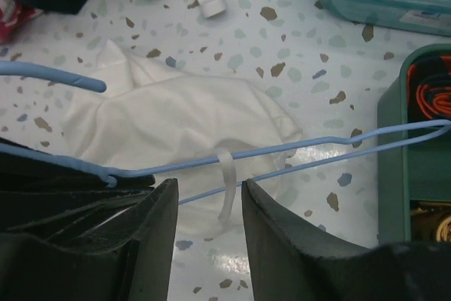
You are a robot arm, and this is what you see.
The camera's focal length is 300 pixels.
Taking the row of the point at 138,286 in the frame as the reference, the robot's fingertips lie above it.
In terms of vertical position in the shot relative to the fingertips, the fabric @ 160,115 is further up.
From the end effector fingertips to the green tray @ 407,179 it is 6.8 in.
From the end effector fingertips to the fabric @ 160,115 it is 7.5 in.
